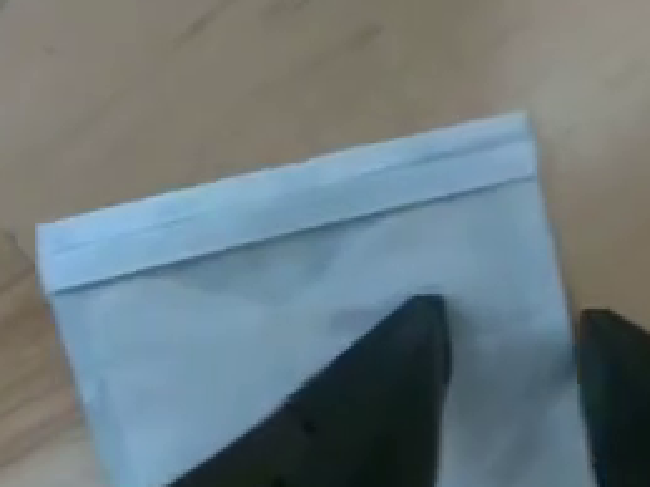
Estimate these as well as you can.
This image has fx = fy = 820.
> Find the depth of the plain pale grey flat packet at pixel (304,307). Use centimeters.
10.3 cm
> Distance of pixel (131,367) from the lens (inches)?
4.3 in
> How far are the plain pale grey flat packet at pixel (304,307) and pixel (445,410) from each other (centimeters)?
2.2 cm
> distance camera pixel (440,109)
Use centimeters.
9.8 cm
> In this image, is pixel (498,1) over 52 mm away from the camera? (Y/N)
Y
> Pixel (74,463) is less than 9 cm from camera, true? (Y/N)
N
